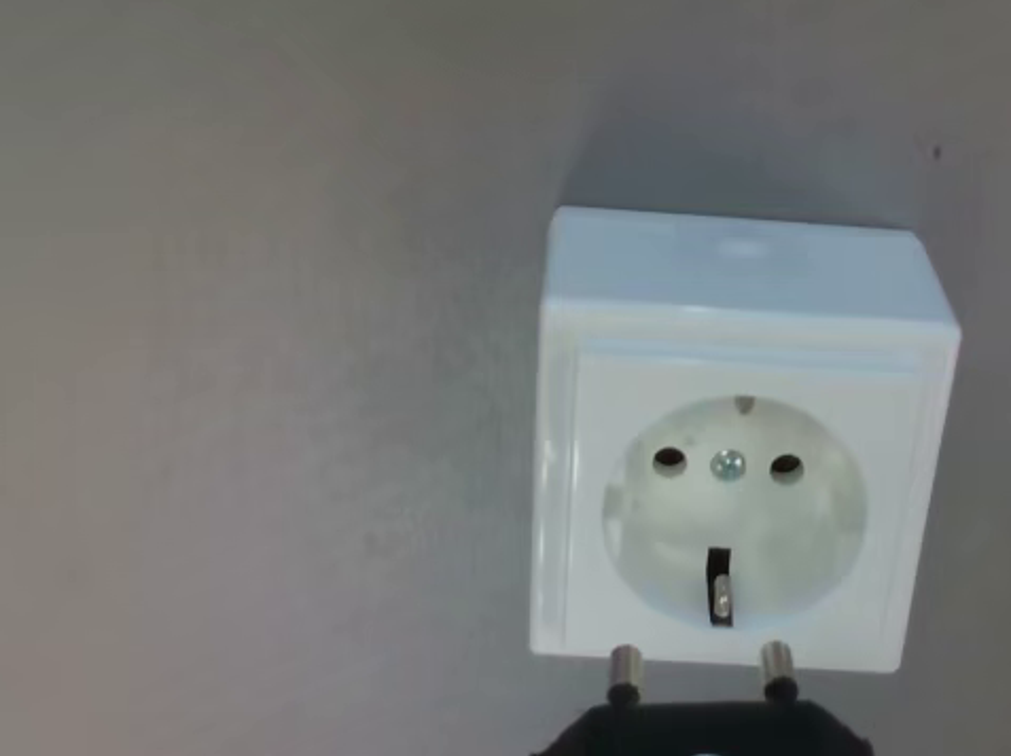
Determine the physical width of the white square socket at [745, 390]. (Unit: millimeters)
58 mm

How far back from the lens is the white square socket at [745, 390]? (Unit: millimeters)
182 mm

